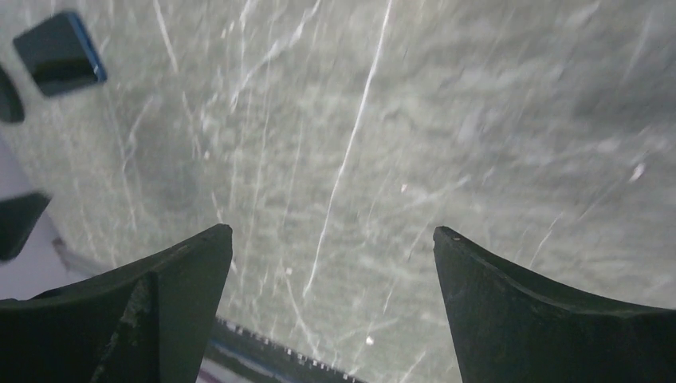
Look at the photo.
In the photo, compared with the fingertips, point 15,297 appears lower.
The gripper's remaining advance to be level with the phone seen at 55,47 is 27.3 centimetres.
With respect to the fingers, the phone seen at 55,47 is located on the left.
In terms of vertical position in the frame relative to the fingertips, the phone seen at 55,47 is further up.
